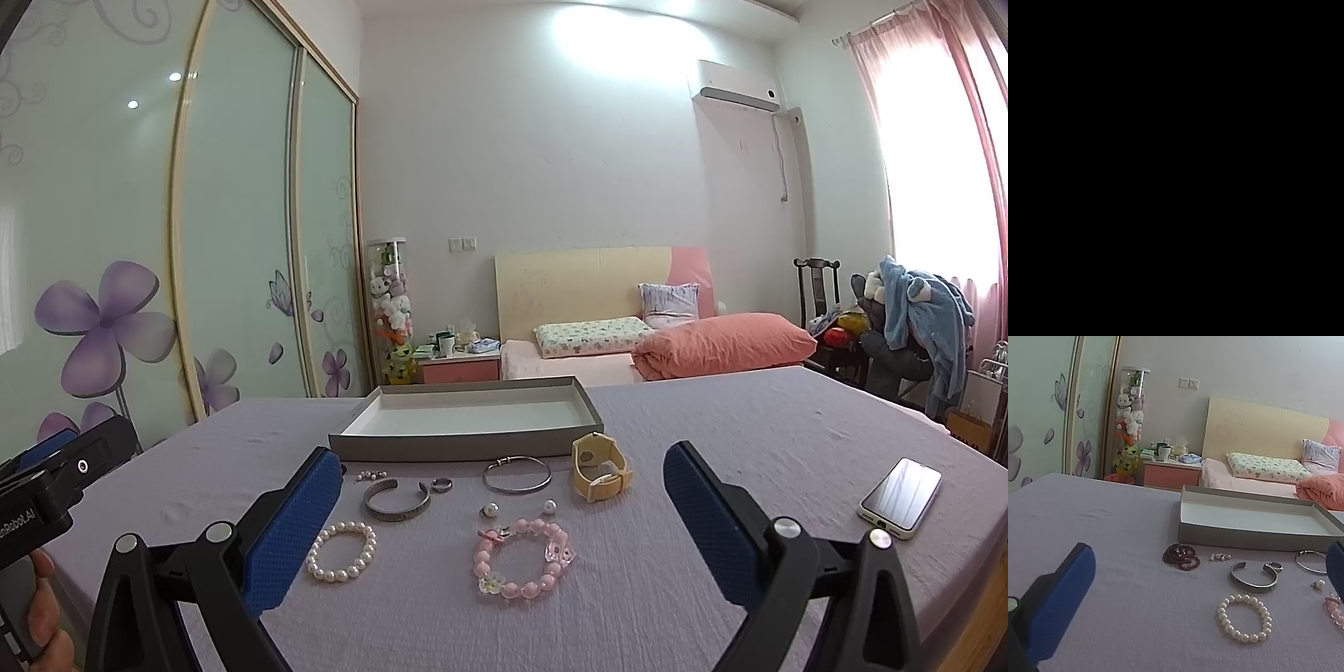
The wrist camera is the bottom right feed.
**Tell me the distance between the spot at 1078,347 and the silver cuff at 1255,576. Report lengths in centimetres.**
It's about 160.2 cm.

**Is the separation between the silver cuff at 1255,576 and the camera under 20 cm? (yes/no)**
No

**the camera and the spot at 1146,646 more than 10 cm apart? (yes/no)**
Yes

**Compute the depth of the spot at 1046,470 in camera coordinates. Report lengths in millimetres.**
1401 mm.

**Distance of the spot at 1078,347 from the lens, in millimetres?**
The spot at 1078,347 sits about 1394 mm away.

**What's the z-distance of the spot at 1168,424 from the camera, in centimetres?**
It's 240.5 cm away.

